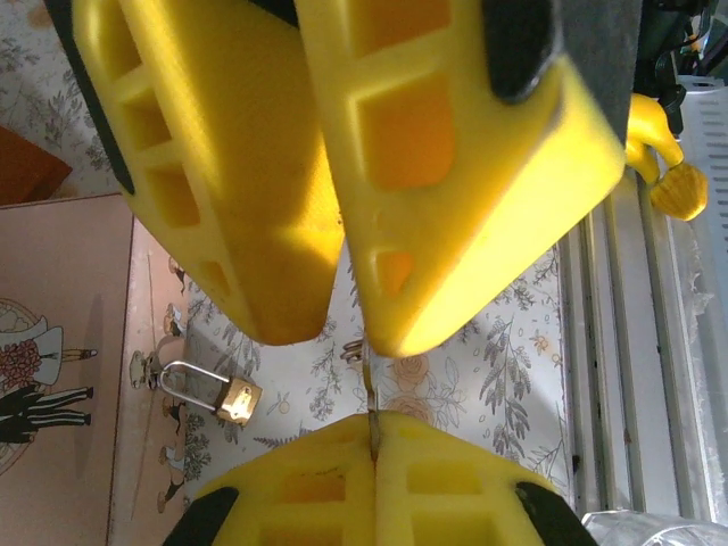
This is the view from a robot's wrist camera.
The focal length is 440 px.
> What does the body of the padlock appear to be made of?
It appears to be made of brass or a similar gold-coloured metal.
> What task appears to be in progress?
Possibly unlocking a padlocked box
> How far back from the lens is the padlock at pixel (224, 394) in inches?
~12.2 inches.
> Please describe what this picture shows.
Yellow gripper fingers, some of them pinching a thin metallic item, are seen above a floral-patterned surface beside a pink illustrated box with a padlock hanging at its edge.
